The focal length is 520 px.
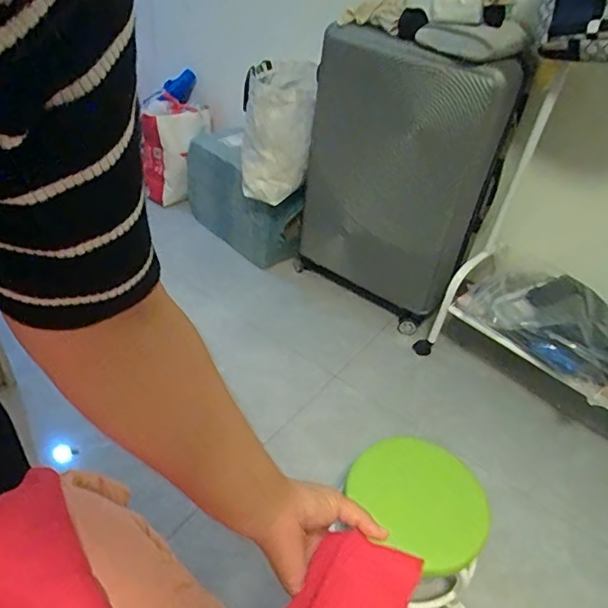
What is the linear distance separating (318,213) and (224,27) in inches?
25.87

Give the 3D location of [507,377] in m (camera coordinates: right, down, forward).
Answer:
(0.565, 0.203, 1.454)

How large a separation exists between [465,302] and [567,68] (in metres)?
0.56

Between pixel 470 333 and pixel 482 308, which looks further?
pixel 470 333

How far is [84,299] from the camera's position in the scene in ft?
1.00

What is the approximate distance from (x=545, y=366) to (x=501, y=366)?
25.5 cm

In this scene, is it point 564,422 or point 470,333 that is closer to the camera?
point 564,422

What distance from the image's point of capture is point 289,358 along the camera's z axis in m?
1.54

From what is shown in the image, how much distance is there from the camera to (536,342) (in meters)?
1.20

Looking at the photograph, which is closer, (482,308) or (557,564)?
(557,564)

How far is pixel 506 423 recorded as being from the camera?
1371 millimetres

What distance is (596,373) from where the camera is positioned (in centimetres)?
115.9

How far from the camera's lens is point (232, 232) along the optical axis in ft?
6.14

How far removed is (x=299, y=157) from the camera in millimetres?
1438

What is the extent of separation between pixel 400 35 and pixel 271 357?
0.94 meters

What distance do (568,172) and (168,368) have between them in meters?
1.10

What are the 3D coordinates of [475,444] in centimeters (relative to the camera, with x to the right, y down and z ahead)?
(41.9, 34.2, 127.6)

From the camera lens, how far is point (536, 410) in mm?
1399

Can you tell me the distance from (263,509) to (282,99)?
1235mm

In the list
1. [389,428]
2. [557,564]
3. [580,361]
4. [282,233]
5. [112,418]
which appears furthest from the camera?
[282,233]

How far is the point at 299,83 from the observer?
155.8 cm

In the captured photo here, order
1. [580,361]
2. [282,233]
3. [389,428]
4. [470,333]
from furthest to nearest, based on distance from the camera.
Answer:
[282,233] > [470,333] > [389,428] > [580,361]

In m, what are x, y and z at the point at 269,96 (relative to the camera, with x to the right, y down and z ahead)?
(-0.095, -0.562, 1.416)
